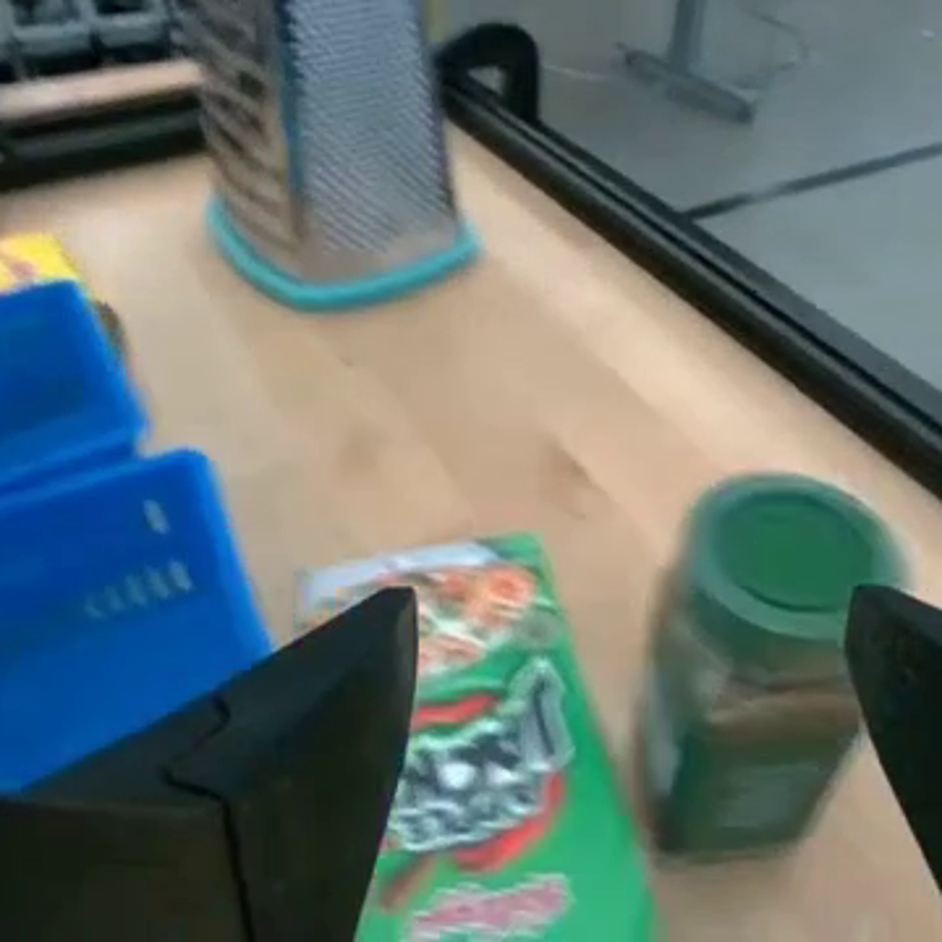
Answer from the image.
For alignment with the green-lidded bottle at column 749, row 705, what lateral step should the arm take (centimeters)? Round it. right: 3 centimeters
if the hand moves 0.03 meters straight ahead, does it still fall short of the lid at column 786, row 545 yes
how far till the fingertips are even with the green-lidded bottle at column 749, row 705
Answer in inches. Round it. 2 inches
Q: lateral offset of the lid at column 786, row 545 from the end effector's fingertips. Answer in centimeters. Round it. right: 4 centimeters
